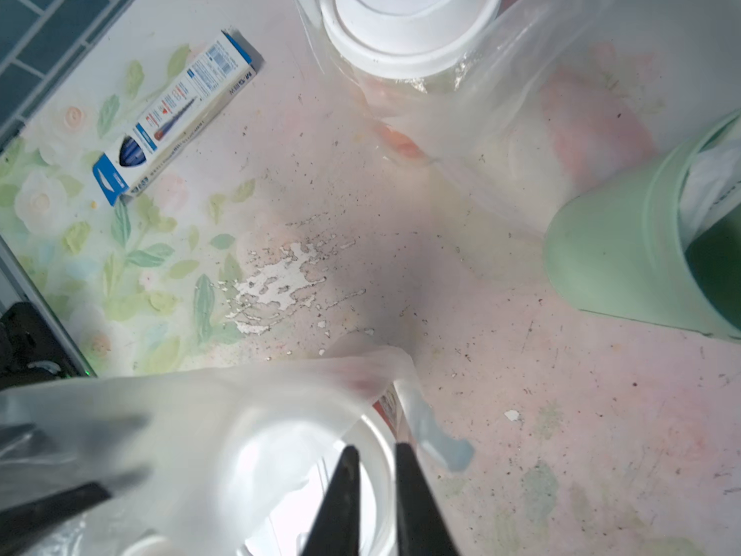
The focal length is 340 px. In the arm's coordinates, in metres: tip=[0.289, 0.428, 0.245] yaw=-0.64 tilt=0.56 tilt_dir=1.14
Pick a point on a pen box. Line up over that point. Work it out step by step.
Pen box: pixel (175, 116)
Where the gripper would land: (401, 346)
Error right in the picture ~ -0.230 m
Error up in the picture ~ 0.212 m
Picture right, in the arm's axes = (cos(yaw), sin(yaw)) = (cos(-0.64), sin(-0.64)) = (0.802, -0.597)
Picture up, in the arm's axes = (-sin(yaw), cos(yaw)) = (0.597, 0.802)
Move = error right * picture right + error up * picture up = -0.230 * (0.802, -0.597) + 0.212 * (0.597, 0.802) = (-0.058, 0.307) m
Target = tip + move = (0.289, 0.428) + (-0.058, 0.307) = (0.231, 0.735) m
Distance to move = sqrt((-0.058)**2 + 0.307**2) = 0.312 m
Lined up to begin with (within 0.02 m)? 0.312 >= 0.02, so no
